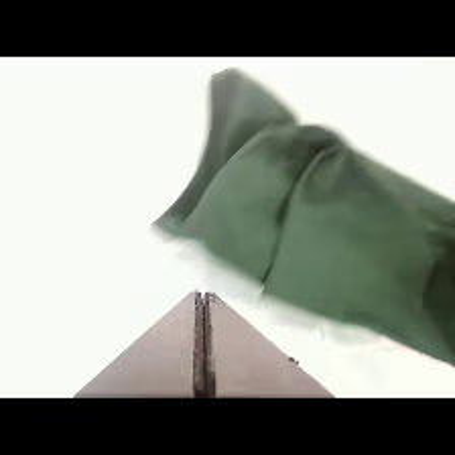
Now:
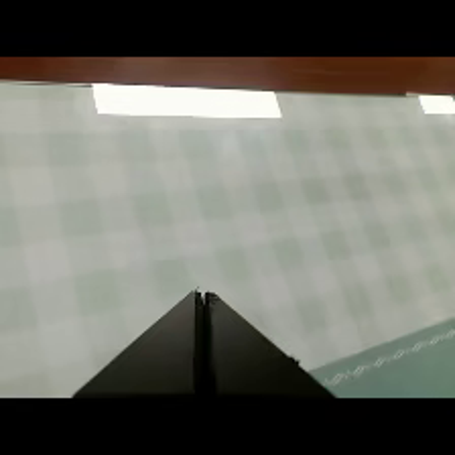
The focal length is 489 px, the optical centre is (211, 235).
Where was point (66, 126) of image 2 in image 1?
out of view
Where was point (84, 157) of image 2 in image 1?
out of view
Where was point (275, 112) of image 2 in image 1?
out of view
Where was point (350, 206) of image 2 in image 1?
out of view
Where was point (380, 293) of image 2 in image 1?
out of view
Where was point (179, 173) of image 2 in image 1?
out of view
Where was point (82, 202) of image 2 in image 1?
out of view
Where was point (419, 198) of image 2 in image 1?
out of view
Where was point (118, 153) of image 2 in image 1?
out of view
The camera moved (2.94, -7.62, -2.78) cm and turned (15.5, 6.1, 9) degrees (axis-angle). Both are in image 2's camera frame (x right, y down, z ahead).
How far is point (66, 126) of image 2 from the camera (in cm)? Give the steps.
Match in image 1: out of view, so can't triangulate
Depth by eye ≈ 50.2 cm
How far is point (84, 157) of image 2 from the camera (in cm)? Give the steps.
Match in image 1: out of view, so can't triangulate
Depth by eye ≈ 50.0 cm
